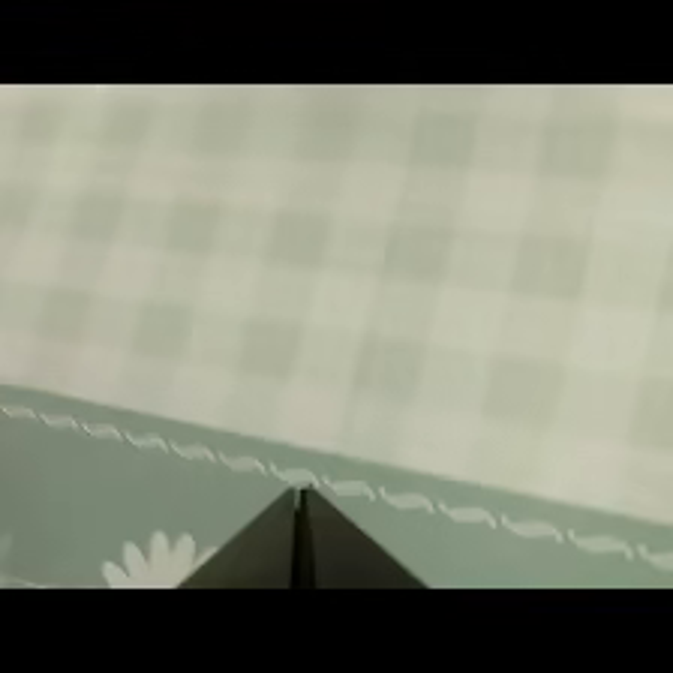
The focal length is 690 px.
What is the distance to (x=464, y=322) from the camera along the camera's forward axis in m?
0.414

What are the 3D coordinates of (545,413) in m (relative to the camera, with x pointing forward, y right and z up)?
(0.394, 0.145, -0.022)

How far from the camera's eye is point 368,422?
431 millimetres

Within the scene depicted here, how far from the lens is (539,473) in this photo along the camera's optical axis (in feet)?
1.287

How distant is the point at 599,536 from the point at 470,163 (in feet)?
0.789

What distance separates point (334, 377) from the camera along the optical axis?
442 mm

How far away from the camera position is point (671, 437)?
37.5 cm

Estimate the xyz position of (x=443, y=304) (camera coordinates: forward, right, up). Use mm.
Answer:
(421, 92, 42)

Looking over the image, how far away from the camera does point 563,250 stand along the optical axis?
414 millimetres

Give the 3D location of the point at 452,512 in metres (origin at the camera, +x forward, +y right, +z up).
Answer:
(0.407, 0.095, -0.082)

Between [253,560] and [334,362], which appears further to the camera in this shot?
[334,362]

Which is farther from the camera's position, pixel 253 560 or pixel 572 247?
pixel 572 247

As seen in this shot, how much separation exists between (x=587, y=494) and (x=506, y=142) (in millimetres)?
223

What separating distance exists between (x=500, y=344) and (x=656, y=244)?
0.104 meters

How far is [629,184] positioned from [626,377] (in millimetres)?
118

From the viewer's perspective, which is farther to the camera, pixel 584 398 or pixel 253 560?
pixel 584 398

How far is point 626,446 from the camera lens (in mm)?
378

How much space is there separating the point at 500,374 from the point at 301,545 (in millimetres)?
260

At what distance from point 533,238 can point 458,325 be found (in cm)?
7.2

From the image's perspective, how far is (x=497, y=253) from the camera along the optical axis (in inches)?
16.79

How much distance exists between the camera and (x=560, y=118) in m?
0.430
